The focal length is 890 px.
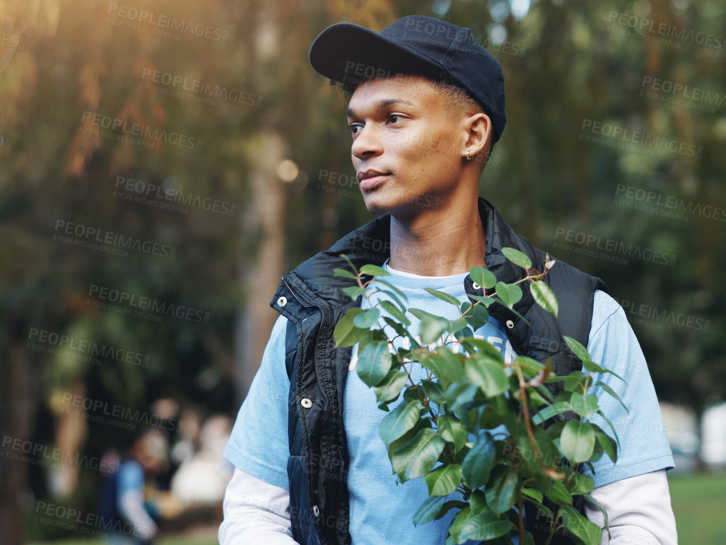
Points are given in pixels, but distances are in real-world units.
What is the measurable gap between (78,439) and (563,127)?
633 inches

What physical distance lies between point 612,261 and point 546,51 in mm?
12582

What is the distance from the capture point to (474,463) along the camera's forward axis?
143 centimetres

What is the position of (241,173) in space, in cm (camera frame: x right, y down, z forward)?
(-101, -83, 753)

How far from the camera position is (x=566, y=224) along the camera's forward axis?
203 inches

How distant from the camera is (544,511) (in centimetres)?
153

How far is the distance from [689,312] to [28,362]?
423 inches

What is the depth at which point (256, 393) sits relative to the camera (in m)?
1.99

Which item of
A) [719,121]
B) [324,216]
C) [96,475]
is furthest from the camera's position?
[96,475]

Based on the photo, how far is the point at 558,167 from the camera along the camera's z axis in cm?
486

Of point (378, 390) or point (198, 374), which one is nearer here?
point (378, 390)

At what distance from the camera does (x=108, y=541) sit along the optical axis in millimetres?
10468

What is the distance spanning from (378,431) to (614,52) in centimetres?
537

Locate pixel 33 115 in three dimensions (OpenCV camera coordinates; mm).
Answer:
(-1684, -802, 4679)

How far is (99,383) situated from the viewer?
18.9 metres

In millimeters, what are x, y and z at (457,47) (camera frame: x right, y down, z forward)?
(209, -496, 1962)

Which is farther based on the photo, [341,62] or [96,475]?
[96,475]

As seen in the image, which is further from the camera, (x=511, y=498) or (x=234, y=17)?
(x=234, y=17)

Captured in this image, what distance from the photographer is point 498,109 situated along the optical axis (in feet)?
6.82

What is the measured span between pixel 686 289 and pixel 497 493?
50.2ft

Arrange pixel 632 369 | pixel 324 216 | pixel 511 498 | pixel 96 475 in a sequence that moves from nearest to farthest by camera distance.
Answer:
pixel 511 498
pixel 632 369
pixel 324 216
pixel 96 475

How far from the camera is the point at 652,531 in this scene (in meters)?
1.66

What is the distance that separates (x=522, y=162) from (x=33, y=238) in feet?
22.4
